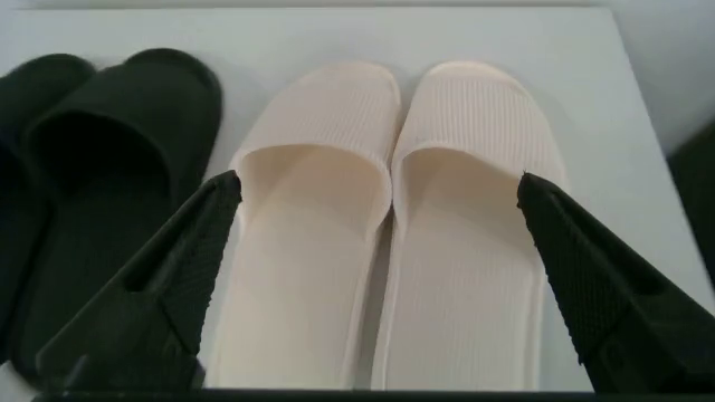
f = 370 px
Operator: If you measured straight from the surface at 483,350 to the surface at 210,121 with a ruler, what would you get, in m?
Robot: approximately 0.261 metres
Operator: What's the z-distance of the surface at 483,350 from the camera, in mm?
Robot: approximately 223 millimetres
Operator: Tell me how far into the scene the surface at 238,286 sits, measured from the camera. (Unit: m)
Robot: approximately 0.252 metres
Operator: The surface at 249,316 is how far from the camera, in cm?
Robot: approximately 24.4 centimetres
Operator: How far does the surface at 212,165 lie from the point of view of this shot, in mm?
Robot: approximately 296 millimetres
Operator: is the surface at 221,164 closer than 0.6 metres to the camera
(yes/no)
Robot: yes
